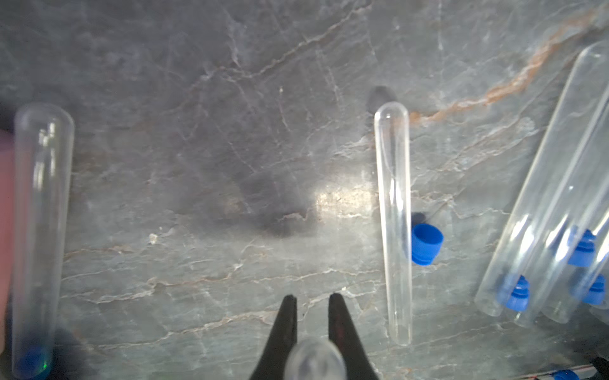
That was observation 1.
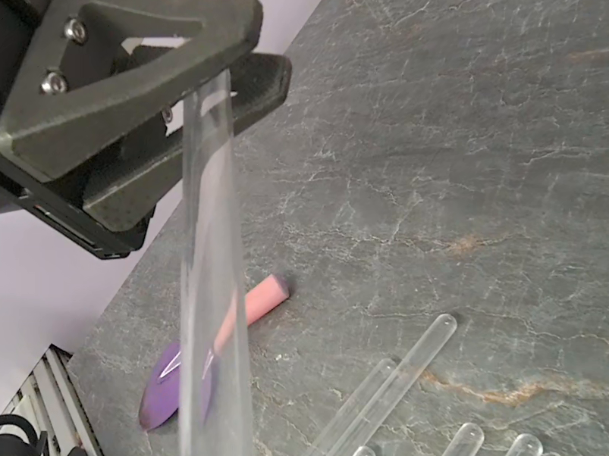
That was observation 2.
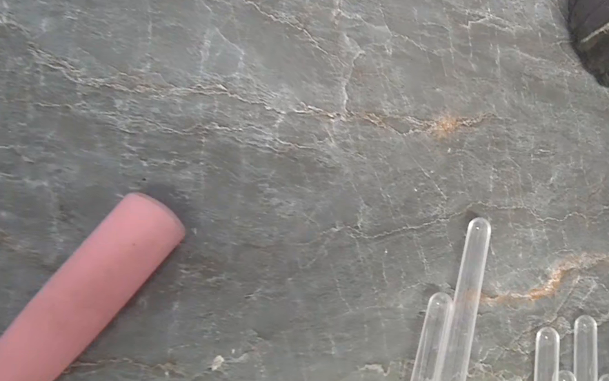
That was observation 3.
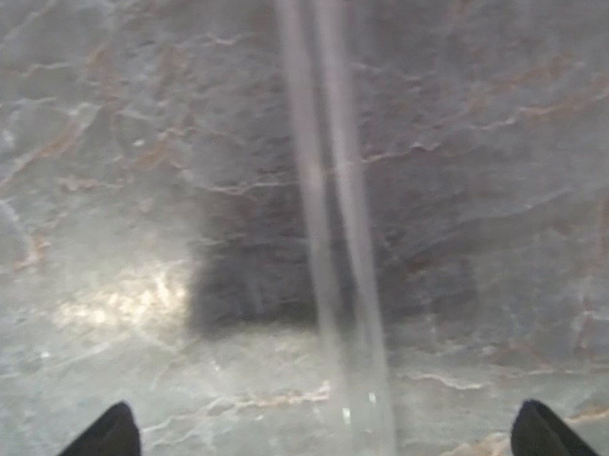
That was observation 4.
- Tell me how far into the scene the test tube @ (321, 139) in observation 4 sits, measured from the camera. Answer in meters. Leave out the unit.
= 0.102
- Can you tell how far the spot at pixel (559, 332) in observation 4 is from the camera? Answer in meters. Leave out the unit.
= 0.115
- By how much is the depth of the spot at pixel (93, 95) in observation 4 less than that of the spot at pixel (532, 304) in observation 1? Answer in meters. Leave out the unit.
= 0.064
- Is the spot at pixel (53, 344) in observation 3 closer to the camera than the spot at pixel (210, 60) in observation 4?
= no
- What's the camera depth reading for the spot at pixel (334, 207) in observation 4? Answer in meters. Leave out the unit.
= 0.107
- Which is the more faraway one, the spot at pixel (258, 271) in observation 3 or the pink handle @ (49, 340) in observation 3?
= spot at pixel (258, 271) in observation 3
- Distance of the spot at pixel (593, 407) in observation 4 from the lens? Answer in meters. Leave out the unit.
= 0.122
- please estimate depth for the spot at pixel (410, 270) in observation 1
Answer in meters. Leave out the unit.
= 0.129
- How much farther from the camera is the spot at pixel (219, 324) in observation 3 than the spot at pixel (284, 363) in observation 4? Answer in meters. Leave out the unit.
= 0.097
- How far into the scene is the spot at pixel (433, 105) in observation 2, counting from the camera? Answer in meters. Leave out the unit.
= 0.509
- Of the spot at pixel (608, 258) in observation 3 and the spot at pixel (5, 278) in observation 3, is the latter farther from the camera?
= no
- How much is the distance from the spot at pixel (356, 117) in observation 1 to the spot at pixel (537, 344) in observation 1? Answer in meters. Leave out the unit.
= 0.271
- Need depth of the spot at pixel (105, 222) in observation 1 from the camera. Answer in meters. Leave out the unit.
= 0.100
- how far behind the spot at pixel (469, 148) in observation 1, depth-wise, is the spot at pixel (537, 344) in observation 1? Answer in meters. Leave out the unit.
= 0.090
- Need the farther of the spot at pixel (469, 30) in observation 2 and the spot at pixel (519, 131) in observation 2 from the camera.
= spot at pixel (469, 30) in observation 2
